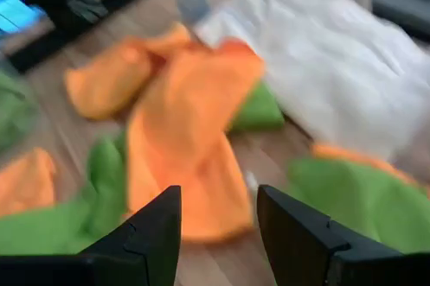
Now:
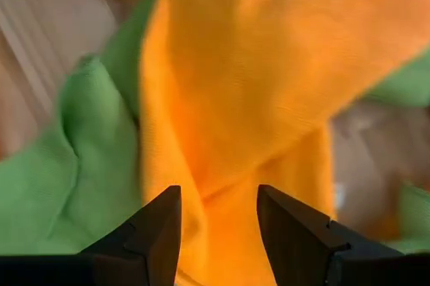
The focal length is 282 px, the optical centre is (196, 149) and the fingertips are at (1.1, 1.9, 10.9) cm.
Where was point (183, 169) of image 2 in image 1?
[153, 184]
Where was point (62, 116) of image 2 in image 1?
[90, 173]
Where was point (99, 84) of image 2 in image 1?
[108, 151]
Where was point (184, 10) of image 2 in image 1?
[148, 109]
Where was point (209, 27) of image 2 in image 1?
[157, 110]
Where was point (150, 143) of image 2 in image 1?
[133, 172]
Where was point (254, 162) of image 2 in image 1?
[191, 168]
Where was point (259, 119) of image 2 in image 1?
[186, 142]
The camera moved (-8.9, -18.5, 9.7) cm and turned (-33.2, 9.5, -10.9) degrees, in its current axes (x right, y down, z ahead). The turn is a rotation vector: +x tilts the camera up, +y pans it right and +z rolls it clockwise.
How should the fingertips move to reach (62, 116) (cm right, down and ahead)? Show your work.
In image 1: (90, 173)
Lens distortion: small
Corrected for the turn = (90, 173) rotated by (33.2, -9.5, 10.9) degrees = (23, -42)
Shift in y = -42 − 116 = -158 px
Pixels from centre = -42 − 149 = -191 px
Depth = (focal length × move down − pixels from centre × move ahead) ÷ shift = (282 × (-18.5) − (-191) × 9.7) ÷ (-158) = (-5217 − (-1852.7)) ÷ (-158) = -3364.3 ÷ (-158) = 21.3 cm
Right of the camera = (x − centre x) × depth ÷ focal length = (62 − 196) × 21.3 ÷ 282 = -10.1 cm
Down from the camera = (y − centre y) × depth ÷ focal length = (116 − 149) × 21.3 ÷ 282 = -2.5 cm
Offset = (right, down, depth) − fingertips = (-10.1, -2.5, 21.3) − (1.1, 1.9, 10.9) = (-11.2, -4.4, 10.4) cm
Between the fingers? no
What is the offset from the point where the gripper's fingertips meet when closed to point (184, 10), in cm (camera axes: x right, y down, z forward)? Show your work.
In image 1: (148, 109)
Lens distortion: small
Corrected for the turn = (148, 109) rotated by (33.2, -9.5, 10.9) degrees = (103, -126)
Shift in y = -126 − 10 = -136 px
Pixels from centre = -126 − 149 = -275 px
Depth = (focal length × move down − pixels from centre × move ahead) ÷ shift = (282 × (-18.5) − (-275) × 9.7) ÷ (-136) = (-5217 − (-2667.5)) ÷ (-136) = -2549.5 ÷ (-136) = 18.7 cm
Right of the camera = (x − centre x) × depth ÷ focal length = (184 − 196) × 18.7 ÷ 282 = -0.8 cm
Down from the camera = (y − centre y) × depth ÷ focal length = (10 − 149) × 18.7 ÷ 282 = -9.2 cm
Offset = (right, down, depth) − fingertips = (-0.8, -9.2, 18.7) − (1.1, 1.9, 10.9) = (-1.9, -11.1, 7.8) cm
Between the fingers? no
